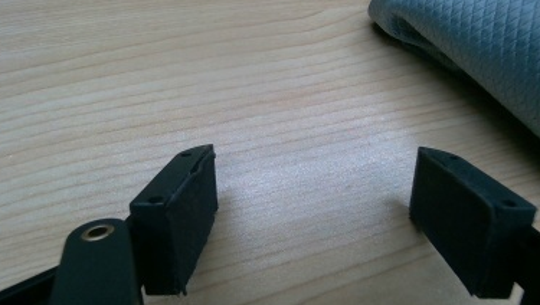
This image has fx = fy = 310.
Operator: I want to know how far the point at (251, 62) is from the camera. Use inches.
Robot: Approx. 5.5 inches
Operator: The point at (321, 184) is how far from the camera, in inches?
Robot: Approx. 4.3 inches
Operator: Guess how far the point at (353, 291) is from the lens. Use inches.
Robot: Approx. 3.6 inches
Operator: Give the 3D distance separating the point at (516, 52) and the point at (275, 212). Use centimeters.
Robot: Approx. 9.3 centimeters
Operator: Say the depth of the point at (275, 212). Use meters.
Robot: Approx. 0.105 meters
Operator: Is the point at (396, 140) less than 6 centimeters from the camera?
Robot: No
